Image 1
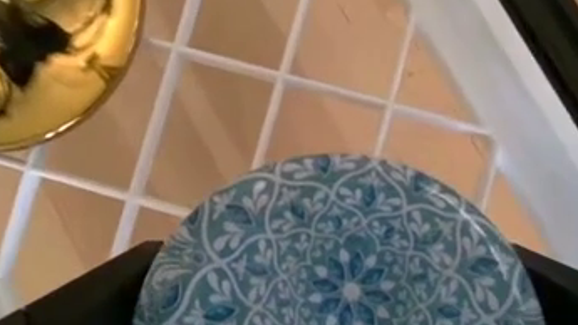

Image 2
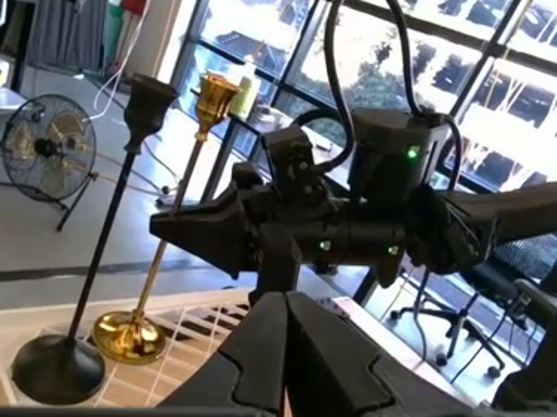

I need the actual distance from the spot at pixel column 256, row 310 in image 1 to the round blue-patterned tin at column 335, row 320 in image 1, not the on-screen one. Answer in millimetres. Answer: Close to 12 mm.
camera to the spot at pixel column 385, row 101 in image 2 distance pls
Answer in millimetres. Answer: Looks like 3914 mm.
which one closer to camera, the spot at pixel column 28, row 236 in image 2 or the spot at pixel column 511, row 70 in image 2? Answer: The spot at pixel column 28, row 236 in image 2 is closest.
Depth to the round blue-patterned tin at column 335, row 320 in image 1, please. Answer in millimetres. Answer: The round blue-patterned tin at column 335, row 320 in image 1 sits about 79 mm away.
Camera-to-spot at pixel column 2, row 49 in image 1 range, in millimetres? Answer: 112 mm or so.
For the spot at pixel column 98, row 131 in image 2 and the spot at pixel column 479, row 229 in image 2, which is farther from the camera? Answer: Looks like the spot at pixel column 98, row 131 in image 2.
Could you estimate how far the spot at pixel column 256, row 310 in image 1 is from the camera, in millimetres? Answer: Somewhere near 79 mm.
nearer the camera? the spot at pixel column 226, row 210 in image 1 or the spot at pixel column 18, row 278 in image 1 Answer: The spot at pixel column 226, row 210 in image 1 sits closer.
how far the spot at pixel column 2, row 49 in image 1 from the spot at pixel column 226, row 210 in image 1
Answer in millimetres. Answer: Roughly 65 mm.
